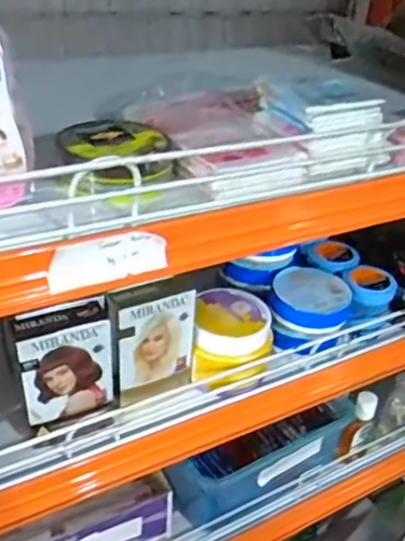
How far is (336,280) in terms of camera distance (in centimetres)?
58.6

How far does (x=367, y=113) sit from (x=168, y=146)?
0.145 metres

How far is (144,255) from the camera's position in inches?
15.49

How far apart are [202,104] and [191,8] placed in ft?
0.866

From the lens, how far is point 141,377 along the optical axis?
1.631 ft

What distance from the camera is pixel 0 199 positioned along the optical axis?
37.1cm

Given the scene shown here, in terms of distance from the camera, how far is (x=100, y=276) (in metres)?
0.386

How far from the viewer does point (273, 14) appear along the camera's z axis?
770mm

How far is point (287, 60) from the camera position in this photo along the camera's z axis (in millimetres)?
767

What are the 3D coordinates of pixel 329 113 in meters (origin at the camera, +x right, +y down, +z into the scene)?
(0.089, -0.107, 0.438)

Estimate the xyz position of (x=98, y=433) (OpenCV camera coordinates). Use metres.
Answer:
(-0.082, 0.130, 0.475)

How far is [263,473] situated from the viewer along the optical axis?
0.614 metres

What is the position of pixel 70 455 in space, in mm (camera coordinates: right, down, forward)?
(-103, 146, 470)

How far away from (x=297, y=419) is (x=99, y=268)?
1.116ft

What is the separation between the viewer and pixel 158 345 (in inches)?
19.31

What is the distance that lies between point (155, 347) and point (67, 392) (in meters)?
0.077
